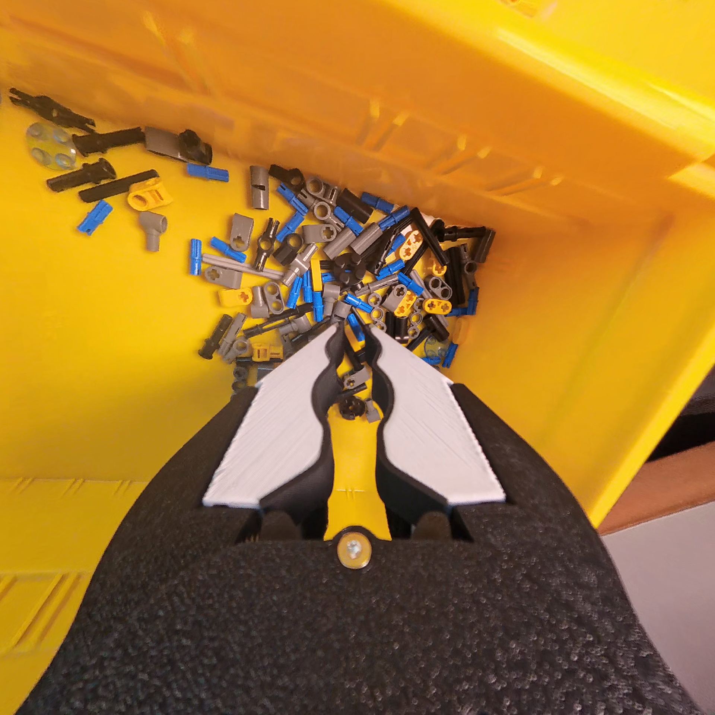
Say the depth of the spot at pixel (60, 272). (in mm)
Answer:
132 mm
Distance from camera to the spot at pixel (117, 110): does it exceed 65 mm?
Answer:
Yes
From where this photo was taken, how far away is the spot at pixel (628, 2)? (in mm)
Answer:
127 mm
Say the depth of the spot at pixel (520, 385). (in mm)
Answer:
133 mm
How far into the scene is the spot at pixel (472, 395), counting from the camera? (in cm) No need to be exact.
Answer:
9 cm
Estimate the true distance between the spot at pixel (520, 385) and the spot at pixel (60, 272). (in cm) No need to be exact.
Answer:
21 cm
